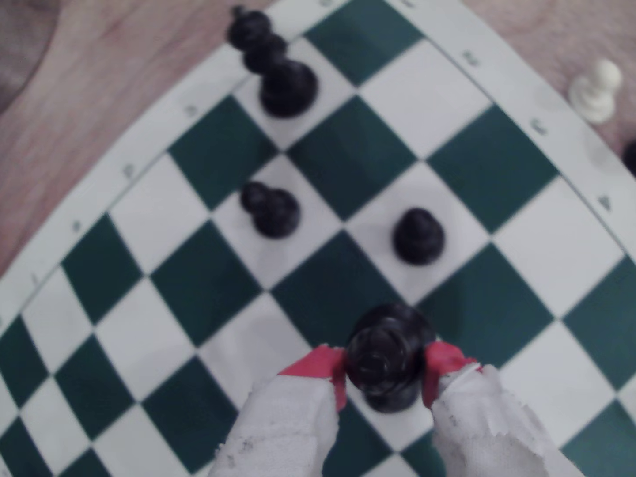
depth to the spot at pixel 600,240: 17.5 cm
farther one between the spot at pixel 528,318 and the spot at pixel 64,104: the spot at pixel 64,104
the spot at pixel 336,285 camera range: 19.4 cm
